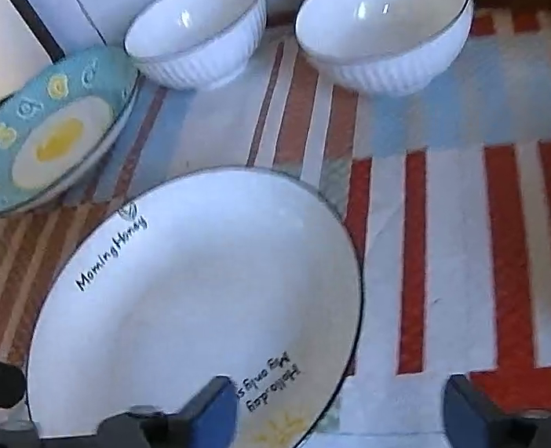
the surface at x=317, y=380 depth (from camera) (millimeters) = 254
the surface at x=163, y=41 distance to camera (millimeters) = 473
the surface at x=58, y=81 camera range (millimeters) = 553
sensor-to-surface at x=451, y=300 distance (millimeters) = 283
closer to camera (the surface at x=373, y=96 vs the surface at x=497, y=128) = surface at x=497, y=128
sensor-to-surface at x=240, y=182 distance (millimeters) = 343
